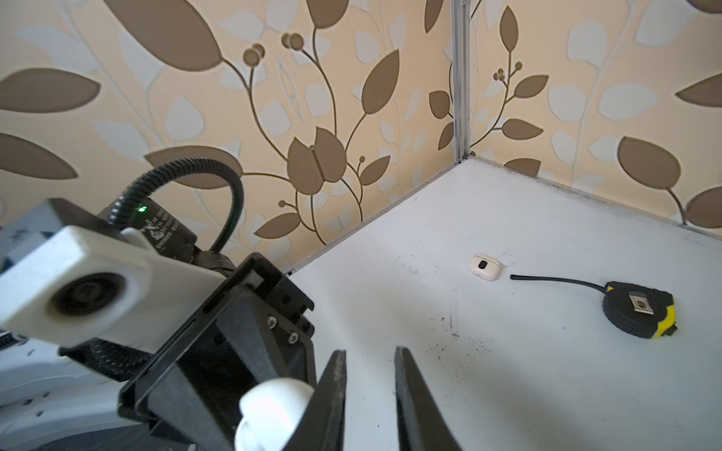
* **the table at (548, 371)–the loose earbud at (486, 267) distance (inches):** 7
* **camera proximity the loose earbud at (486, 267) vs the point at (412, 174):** loose earbud at (486, 267)
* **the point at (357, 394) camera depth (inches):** 15
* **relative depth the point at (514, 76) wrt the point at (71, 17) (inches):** 11
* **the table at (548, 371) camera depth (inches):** 14
